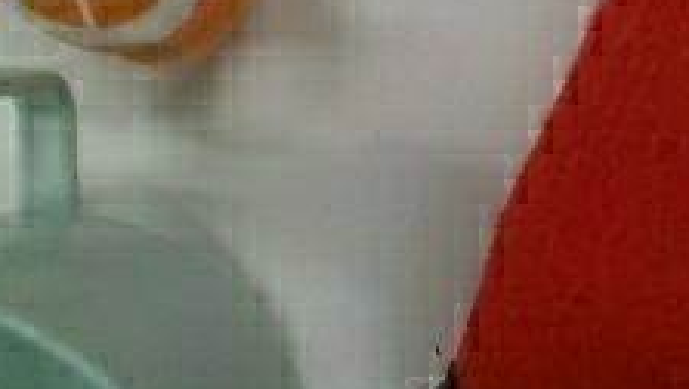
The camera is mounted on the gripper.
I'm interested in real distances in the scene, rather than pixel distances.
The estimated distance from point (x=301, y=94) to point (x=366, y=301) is 0.048 m.
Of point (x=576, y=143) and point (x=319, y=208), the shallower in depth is point (x=576, y=143).
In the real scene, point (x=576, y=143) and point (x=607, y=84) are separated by 0.010 m, point to point.
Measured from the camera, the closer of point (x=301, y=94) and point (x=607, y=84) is point (x=607, y=84).
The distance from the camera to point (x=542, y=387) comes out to 0.140 m.
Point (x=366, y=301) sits 0.215 m from the camera.
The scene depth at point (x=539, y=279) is 0.140 m.
